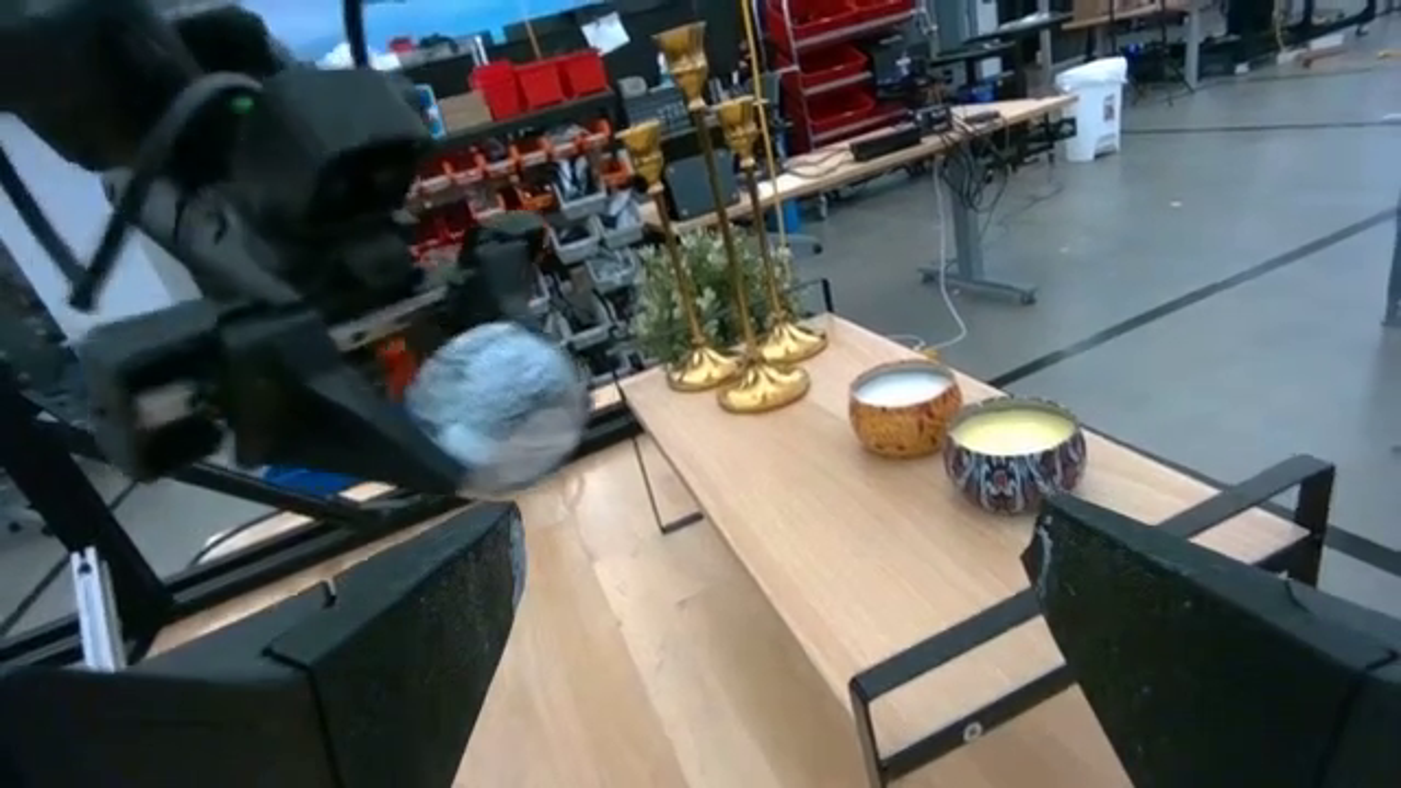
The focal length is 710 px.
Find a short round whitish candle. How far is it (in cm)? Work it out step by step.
Position in the image: (498, 392)
Edge pixels: (458, 337), (548, 472)
Size in pixels = √((548 - 458)² + (472 - 337)²) = 162 px
Actual size ≈ 5.5 cm
Depth = focal length × actual size / size in pixels = 710 × 5.5 / 162 = 24.1 cm
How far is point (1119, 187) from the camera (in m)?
4.209
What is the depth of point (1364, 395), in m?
1.938
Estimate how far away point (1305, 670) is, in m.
0.061
